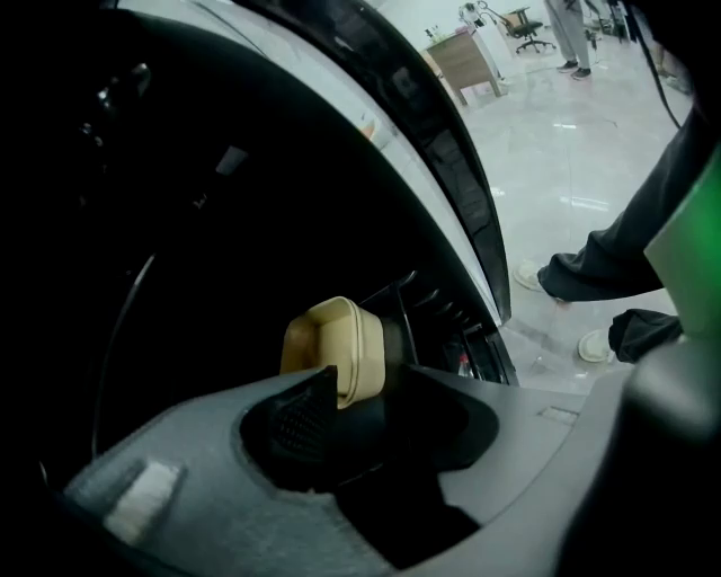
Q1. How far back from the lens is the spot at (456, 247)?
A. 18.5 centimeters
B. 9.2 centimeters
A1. A

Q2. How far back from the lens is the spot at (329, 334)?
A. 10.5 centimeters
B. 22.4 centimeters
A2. B

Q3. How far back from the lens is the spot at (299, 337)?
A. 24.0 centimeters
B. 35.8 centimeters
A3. A

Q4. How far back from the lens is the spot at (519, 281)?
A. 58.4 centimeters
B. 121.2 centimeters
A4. A

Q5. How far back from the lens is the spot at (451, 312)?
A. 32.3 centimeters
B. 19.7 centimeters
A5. A

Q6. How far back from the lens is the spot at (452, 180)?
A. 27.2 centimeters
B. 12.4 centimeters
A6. B

